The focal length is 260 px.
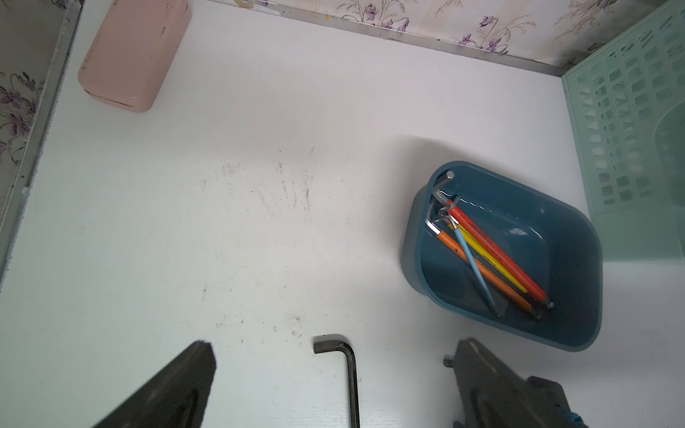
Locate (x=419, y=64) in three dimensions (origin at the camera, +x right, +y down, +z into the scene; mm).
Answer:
(126, -228, 414)

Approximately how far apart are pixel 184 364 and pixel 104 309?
275mm

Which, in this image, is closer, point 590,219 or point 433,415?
point 433,415

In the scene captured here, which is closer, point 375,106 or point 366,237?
point 366,237

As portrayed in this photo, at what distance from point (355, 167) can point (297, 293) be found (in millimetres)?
172

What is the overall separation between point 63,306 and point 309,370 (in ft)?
0.857

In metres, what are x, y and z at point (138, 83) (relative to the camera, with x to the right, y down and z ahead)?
(-0.235, -0.141, 0.285)

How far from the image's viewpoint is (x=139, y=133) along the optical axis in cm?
30.1

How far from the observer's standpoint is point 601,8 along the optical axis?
0.416 meters

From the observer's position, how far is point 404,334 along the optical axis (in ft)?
1.066

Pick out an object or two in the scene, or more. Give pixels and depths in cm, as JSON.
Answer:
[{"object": "pink case", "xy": [133, 48], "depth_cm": 28.8}]

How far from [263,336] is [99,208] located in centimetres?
22.7

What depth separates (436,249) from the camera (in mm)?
354

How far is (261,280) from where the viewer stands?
0.986 ft

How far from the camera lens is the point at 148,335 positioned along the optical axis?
267mm

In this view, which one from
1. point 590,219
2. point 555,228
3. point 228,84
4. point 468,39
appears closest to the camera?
point 228,84

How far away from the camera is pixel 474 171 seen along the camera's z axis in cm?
32.3

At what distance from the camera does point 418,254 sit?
27.8 cm
